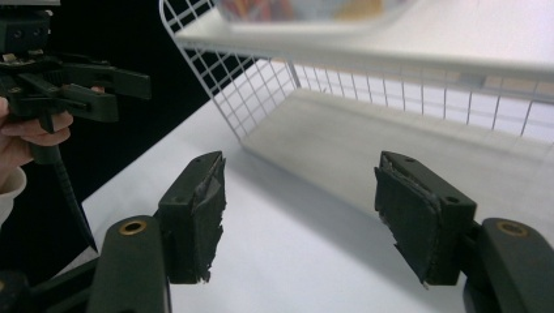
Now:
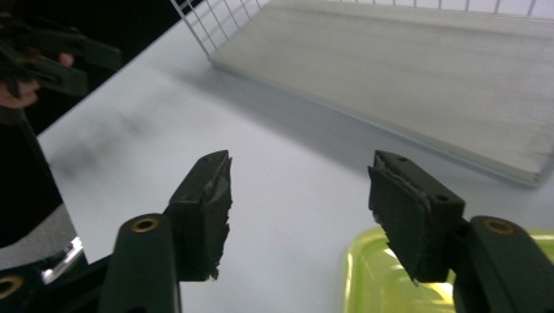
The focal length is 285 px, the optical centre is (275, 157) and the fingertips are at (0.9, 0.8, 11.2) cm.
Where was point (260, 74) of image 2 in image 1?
[287, 166]
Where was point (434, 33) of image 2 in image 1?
[441, 142]
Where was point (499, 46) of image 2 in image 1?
[498, 162]
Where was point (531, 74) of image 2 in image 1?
[527, 195]
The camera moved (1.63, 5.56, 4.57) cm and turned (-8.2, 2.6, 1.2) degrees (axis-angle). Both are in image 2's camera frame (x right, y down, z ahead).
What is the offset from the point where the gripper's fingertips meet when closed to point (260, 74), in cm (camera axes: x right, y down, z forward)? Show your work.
Same point in image 1: (287, 166)
Lens distortion: small
With the camera's turn undone = (287, 166) rotated by (8.2, -2.6, -1.2) degrees = (274, 125)
Shift in y = 125 - 74 = 51 px
Pixels from centre = 125 - 157 = -32 px
Depth = (focal length * move down - pixels from centre * move ahead) / shift = (285 * 5.56 - (-32) * 4.57) / 51 = (1584.6 - (-146.24)) / 51 = 1730.84 / 51 = 33.9 cm
Right of the camera = (x - centre x) * depth / focal length = (260 - 275) * 33.9 / 285 = -1.8 cm
Down from the camera = (y - centre y) * depth / focal length = (74 - 157) * 33.9 / 285 = -9.9 cm
From the fingertips = (right, down, depth) - fingertips = (-1.8, -9.9, 33.9) - (0.9, 0.8, 11.2) = (-2.7, -10.7, 22.7) cm
Would closing now pinch that exact spot? no
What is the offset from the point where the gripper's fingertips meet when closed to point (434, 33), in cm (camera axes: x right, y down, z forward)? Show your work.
Same point in image 1: (441, 142)
Lens distortion: small
With the camera's turn undone = (441, 142) rotated by (8.2, -2.6, -1.2) degrees = (426, 98)
Shift in y = 98 - 33 = 65 px
Pixels from centre = 98 - 157 = -59 px
Depth = (focal length * move down - pixels from centre * move ahead) / shift = (285 * 5.56 - (-59) * 4.57) / 65 = (1584.6 - (-269.63)) / 65 = 1854.23 / 65 = 28.5 cm
Right of the camera: about 16.1 cm
Down from the camera: about -12.6 cm
From the fingertips = (right, down, depth) - fingertips = (16.1, -12.6, 28.5) - (0.9, 0.8, 11.2) = (15.2, -13.4, 17.3) cm
Would closing now pinch that exact spot? no
